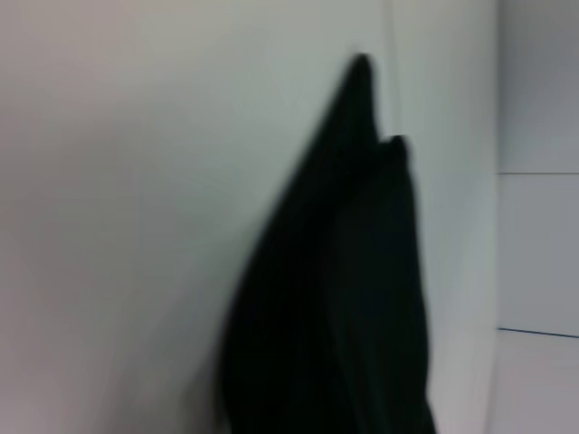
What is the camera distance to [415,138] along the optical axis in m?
0.396

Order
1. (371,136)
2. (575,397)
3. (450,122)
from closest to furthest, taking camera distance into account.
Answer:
(371,136) < (450,122) < (575,397)

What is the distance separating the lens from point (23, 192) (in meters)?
0.106

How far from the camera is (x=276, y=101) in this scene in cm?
19.7

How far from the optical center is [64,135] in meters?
0.113

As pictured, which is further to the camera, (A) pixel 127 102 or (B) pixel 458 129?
(B) pixel 458 129

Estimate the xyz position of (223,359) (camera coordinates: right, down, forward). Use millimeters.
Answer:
(-19, 44, 173)

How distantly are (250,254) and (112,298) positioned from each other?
0.212ft

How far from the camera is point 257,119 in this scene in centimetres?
18.5

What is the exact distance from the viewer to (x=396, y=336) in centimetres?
34.7

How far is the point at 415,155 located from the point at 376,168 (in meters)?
0.116

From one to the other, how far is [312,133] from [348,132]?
0.039 m

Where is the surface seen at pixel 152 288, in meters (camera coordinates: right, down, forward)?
(-0.033, 0.017, 0.140)

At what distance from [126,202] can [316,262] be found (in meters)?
0.115

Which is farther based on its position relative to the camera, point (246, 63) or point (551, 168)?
point (551, 168)

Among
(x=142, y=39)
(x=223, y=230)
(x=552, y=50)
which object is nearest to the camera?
(x=142, y=39)

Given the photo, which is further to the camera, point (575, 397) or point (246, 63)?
point (575, 397)

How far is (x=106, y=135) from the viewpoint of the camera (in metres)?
0.123

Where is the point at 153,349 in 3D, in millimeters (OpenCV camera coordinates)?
(-33, 33, 142)

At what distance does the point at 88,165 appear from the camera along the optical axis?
119mm

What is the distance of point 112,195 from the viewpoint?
0.413 ft

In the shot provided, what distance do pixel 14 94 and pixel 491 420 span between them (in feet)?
3.682

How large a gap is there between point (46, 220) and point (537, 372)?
1.166 m
